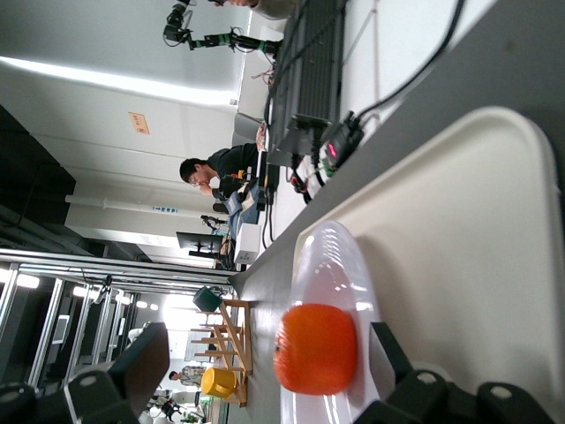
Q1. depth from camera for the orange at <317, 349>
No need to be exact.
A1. about 25 cm

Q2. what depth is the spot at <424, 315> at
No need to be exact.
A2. about 19 cm

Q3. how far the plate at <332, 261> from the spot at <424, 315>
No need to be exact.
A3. about 15 cm

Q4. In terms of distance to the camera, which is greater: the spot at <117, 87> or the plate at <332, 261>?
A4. the spot at <117, 87>

